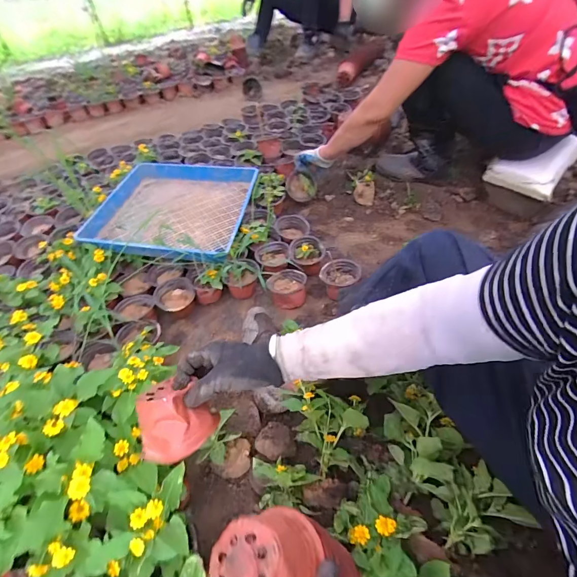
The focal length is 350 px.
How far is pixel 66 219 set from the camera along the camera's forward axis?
1.20 metres

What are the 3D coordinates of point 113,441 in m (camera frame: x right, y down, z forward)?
(-0.277, 0.243, 0.554)

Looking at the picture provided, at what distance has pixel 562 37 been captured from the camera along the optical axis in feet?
2.49

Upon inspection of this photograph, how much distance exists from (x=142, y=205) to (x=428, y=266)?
3.089 feet

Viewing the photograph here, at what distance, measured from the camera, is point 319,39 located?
2082 millimetres

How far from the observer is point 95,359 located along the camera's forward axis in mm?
832

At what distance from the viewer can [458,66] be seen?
0.85 metres

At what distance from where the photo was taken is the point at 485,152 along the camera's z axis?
1.07 m

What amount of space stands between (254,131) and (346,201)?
564 mm

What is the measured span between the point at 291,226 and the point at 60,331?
2.206ft

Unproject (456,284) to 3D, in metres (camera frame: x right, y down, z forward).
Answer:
(0.181, -0.005, 0.377)

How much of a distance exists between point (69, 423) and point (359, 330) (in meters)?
0.46

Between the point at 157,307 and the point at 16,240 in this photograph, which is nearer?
the point at 157,307

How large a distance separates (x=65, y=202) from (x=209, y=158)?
1.744 feet

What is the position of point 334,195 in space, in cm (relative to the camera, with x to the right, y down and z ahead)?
(15.6, -31.0, 117.0)

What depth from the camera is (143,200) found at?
1.13 meters

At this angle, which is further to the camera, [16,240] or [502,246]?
[16,240]

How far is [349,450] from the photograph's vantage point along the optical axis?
2.012 feet

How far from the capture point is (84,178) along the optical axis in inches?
50.60

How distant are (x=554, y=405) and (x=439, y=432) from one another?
15.51 inches

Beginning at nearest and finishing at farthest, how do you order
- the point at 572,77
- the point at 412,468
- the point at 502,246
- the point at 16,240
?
the point at 412,468
the point at 572,77
the point at 502,246
the point at 16,240

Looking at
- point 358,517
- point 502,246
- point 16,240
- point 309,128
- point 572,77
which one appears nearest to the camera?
point 358,517

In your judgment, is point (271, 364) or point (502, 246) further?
point (502, 246)
